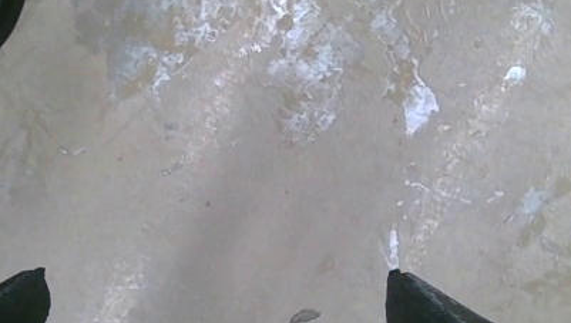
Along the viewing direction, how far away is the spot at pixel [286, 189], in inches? 11.2 in
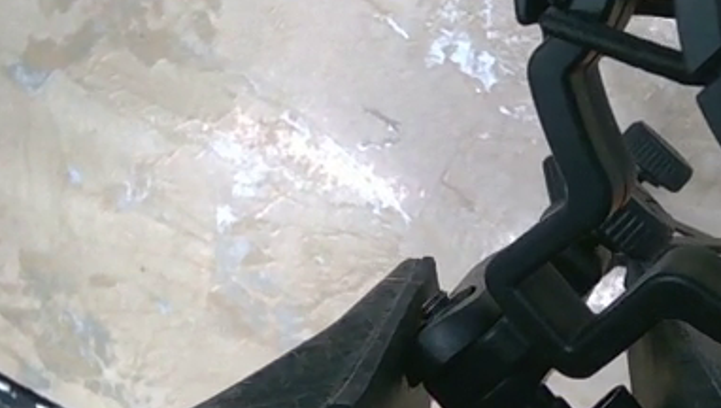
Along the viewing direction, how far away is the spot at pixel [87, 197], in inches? 15.7 in
